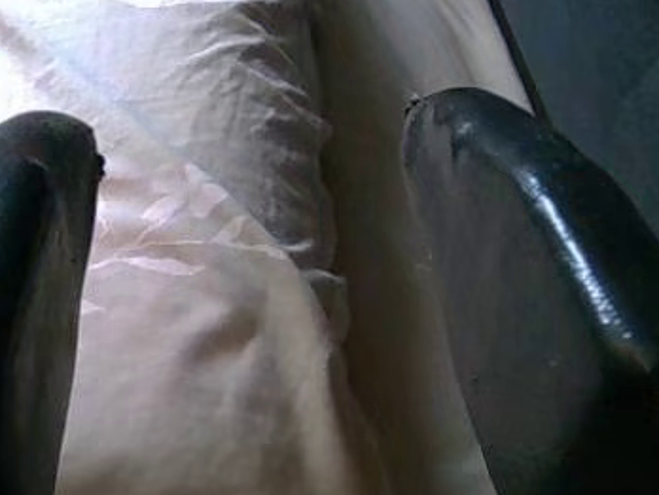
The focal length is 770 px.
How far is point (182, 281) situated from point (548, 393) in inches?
9.95

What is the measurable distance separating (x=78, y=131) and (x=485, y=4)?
2.031 feet

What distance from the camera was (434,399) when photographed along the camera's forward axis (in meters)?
0.42

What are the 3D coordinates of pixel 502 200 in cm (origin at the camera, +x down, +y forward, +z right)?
(-0.4, 7.3, 1.6)

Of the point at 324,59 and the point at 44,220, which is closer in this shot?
the point at 44,220

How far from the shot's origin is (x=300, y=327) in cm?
29.9

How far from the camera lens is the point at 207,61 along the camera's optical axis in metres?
0.42

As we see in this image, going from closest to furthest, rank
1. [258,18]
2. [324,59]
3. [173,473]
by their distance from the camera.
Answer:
1. [173,473]
2. [258,18]
3. [324,59]

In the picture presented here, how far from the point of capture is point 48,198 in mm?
70

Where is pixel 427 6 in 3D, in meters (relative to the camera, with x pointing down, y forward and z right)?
(-0.207, 0.673, 0.084)

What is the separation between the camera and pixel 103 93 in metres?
0.40

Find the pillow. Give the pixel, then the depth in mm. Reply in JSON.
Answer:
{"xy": [180, 141], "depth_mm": 373}

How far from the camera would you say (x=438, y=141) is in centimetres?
9.0

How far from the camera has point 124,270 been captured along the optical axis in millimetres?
319

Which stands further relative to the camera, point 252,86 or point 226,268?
point 252,86

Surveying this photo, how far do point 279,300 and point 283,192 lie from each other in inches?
3.37

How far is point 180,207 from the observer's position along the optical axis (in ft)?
1.09

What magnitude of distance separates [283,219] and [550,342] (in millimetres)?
299
